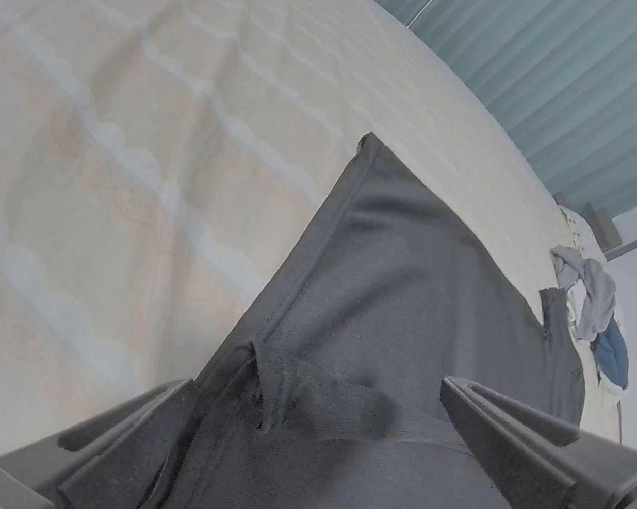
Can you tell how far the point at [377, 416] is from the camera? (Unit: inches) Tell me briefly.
The point at [377, 416] sits about 4.9 inches away.
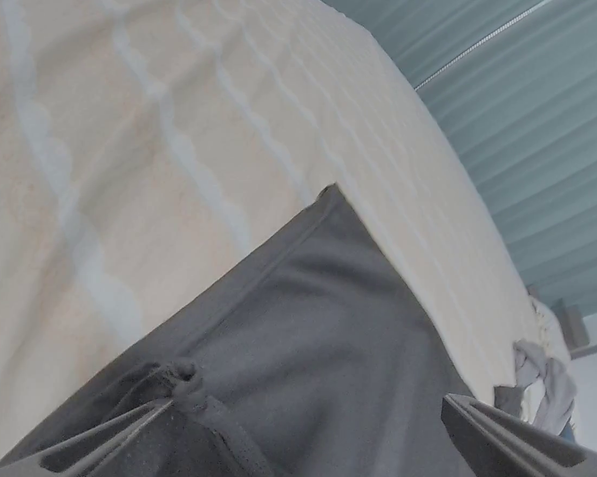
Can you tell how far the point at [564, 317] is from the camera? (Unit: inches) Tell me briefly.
The point at [564, 317] sits about 48.5 inches away.
